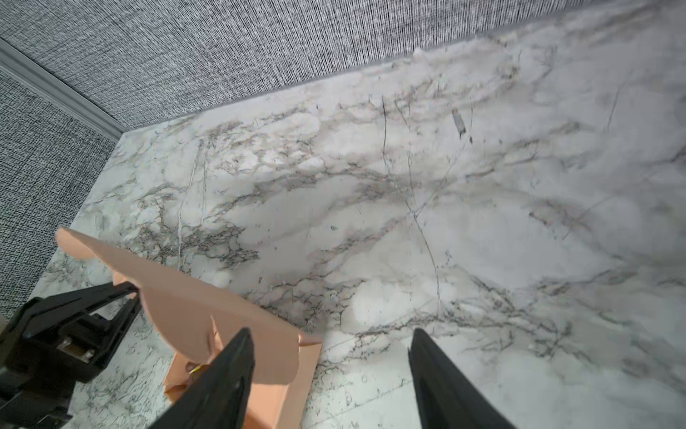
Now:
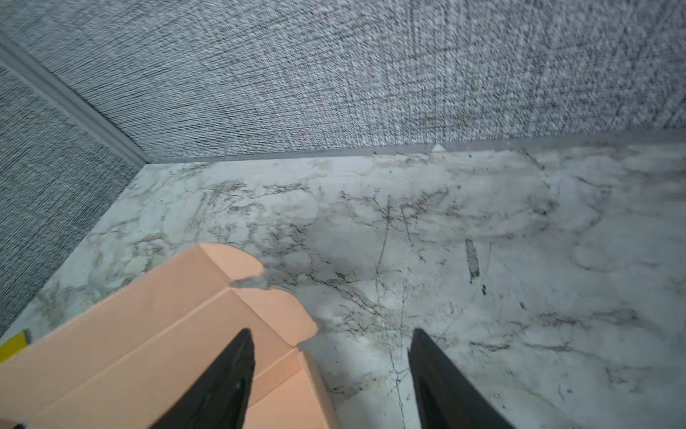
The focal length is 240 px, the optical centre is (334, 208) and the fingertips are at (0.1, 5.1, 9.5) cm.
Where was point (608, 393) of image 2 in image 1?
[562, 174]
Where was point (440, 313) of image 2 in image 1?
[440, 164]
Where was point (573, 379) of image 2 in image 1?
[539, 175]
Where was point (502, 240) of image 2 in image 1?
[480, 103]
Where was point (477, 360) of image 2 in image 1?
[472, 185]
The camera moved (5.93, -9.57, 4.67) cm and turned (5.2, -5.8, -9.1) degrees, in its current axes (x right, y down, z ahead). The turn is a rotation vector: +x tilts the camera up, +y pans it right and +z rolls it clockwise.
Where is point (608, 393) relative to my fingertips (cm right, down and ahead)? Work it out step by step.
Same point in image 1: (562, 174)
Lens distortion: small, but non-square pixels can throw off triangulation
Depth by eye ~ 17.5 cm
Right of the camera ~ 20.0 cm
Down from the camera ~ 12.6 cm
Offset = (right, down, depth) - fingertips = (20.0, 12.6, 17.5) - (0.1, 5.1, 9.5) = (19.9, 7.5, 8.0) cm
If I closed now, would that point be between the fingertips? no
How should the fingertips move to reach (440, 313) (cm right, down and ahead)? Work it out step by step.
Same point in image 1: (440, 164)
Lens distortion: small, but non-square pixels can throw off triangulation
Depth by eye ~ 23.5 cm
Right of the camera ~ 10.5 cm
Down from the camera ~ 9.6 cm
Offset = (right, down, depth) - fingertips = (10.5, 9.6, 23.5) - (0.1, 5.1, 9.5) = (10.4, 4.5, 14.0) cm
If I closed now, would that point be between the fingertips? no
